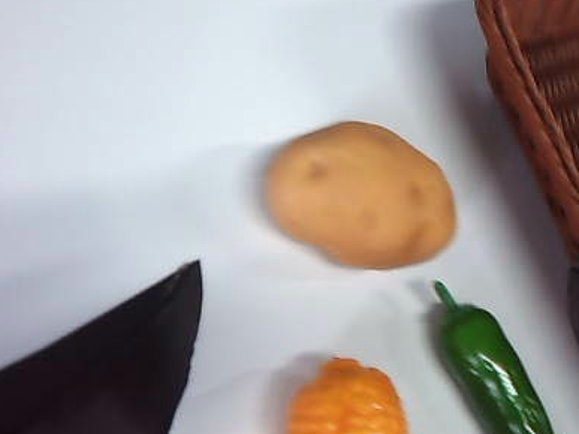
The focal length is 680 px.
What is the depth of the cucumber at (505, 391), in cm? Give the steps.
Real size ≈ 2.9 cm
Endpoints: (474, 410), (529, 378)
Size in pixels = √((529 − 474)² + (410 − 378)²) = 64 px
Depth = focal length × real size ÷ size in pixels = 680 × 2.9 ÷ 64 = 30.8 cm
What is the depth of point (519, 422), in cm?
30.7
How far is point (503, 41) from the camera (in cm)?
35.9
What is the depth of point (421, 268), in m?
0.359
